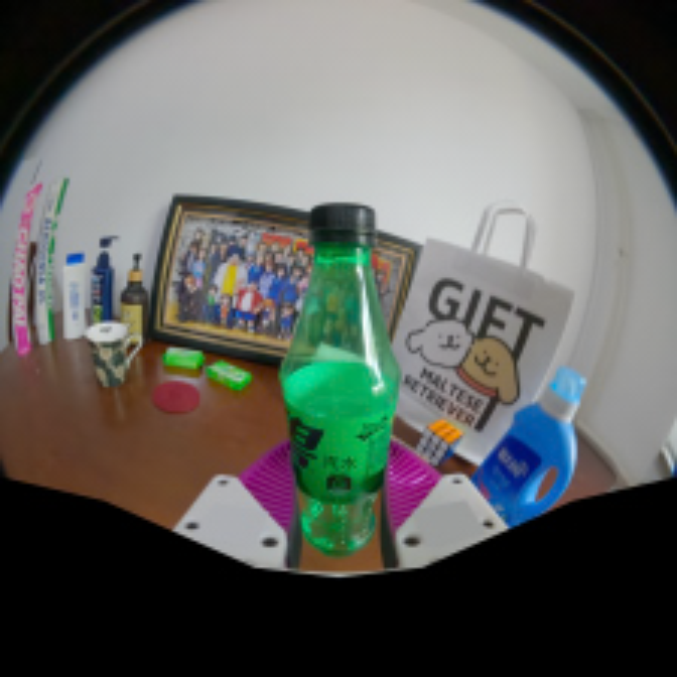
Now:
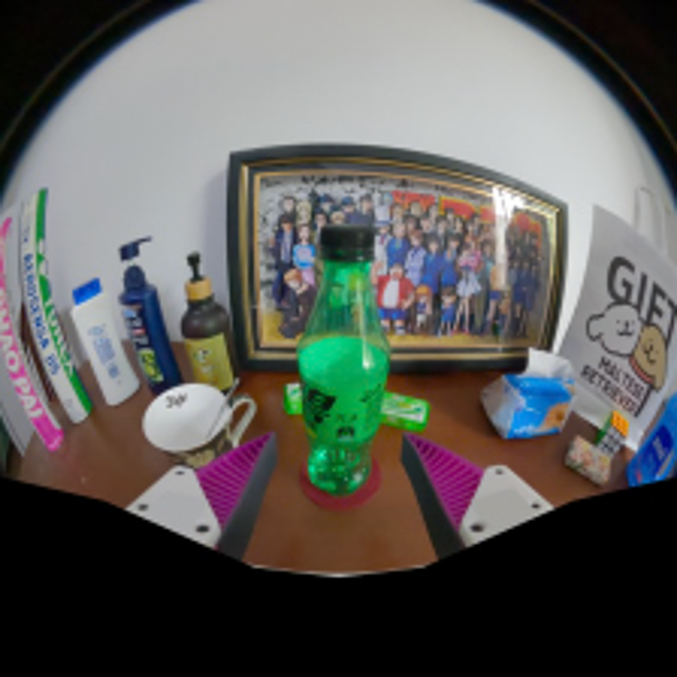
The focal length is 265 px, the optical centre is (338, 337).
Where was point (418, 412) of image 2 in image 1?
[239, 377]
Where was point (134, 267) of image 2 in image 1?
[105, 253]
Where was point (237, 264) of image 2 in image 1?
[161, 266]
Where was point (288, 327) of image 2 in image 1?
[181, 314]
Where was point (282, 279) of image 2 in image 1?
[183, 281]
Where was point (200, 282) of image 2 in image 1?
[137, 272]
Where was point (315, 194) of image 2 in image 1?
[215, 231]
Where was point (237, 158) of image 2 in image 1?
[176, 199]
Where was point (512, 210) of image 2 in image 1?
hidden
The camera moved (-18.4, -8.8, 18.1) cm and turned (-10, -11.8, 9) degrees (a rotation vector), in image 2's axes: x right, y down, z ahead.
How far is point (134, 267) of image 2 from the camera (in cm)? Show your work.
Match in image 1: (105, 253)
Lens distortion: too large to triangulate
Estimated depth: about 27.2 cm
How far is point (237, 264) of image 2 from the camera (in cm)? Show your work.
Match in image 1: (161, 266)
Lens distortion: too large to triangulate
Estimated depth: about 35.8 cm
